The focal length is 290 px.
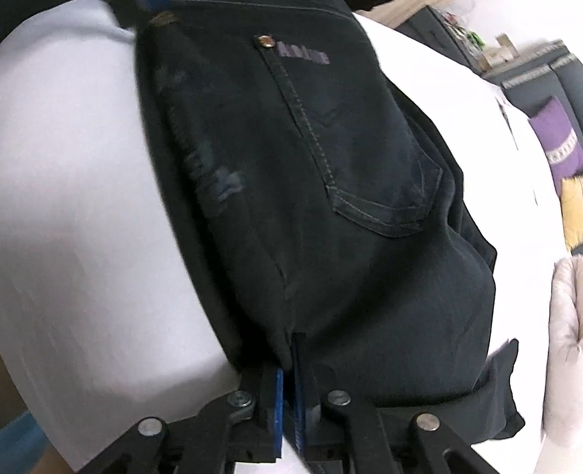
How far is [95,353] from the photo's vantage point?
9.7cm

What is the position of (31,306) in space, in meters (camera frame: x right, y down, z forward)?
(-0.111, 0.027, 0.084)

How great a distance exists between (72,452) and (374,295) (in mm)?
170

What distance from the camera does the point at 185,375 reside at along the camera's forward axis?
0.113m

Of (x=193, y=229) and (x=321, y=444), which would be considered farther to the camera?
(x=193, y=229)

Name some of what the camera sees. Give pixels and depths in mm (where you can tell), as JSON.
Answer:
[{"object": "bed", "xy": [58, 173], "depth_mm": 100}, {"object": "jeans", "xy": [327, 173]}]

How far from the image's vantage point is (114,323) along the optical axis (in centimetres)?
10.4

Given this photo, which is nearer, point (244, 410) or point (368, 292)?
point (244, 410)

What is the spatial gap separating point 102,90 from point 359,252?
0.540 ft

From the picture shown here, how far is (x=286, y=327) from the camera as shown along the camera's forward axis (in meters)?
0.115

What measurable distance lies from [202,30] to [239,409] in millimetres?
191

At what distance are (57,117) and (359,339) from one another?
0.621 ft

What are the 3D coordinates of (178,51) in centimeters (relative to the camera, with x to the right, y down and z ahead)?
(-5.8, -10.1, 12.4)

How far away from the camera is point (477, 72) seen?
1144 millimetres

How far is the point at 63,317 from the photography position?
0.302ft

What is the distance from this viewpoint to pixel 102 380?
0.310 ft

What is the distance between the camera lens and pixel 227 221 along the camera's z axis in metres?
0.120

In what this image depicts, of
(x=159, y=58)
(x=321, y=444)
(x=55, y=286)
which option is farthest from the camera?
(x=159, y=58)
